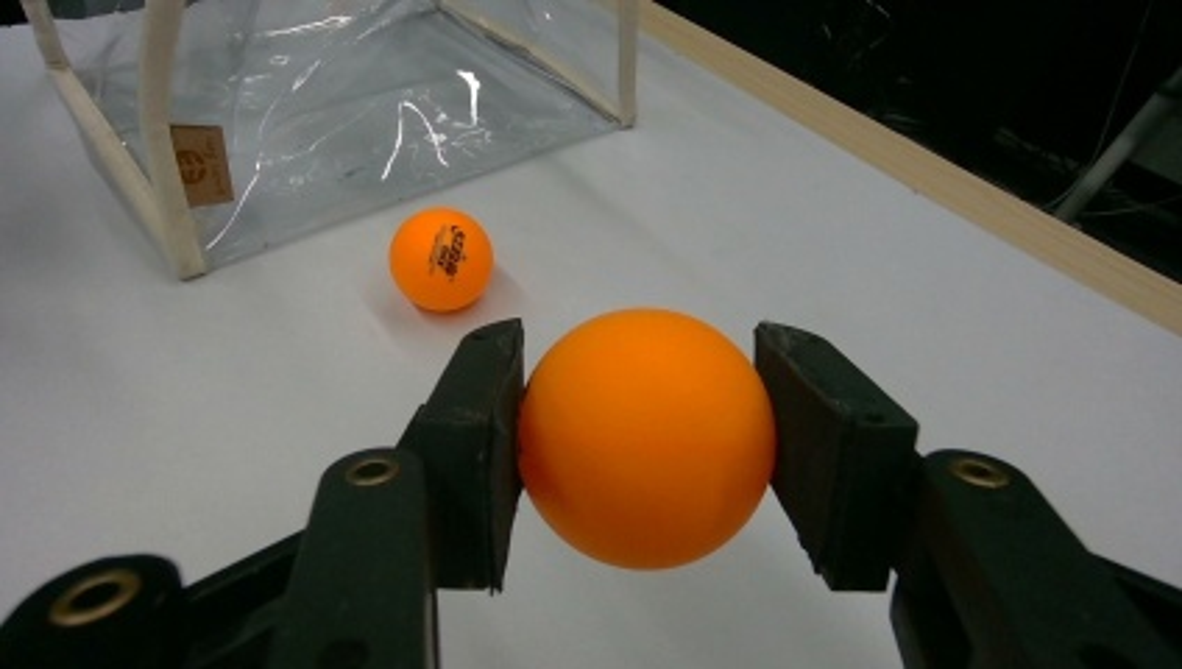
Give your best guess for how wide the orange ball at (645,425) is. Use cm. Answer in JSON. Answer: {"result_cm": 3.4}
The small label at (199,143) — real length, in cm? Answer in JSON. Answer: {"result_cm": 2.8}
What's the distance from my viewpoint to the small label at (199,143), in cm? Answer in JSON. Answer: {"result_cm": 23.2}
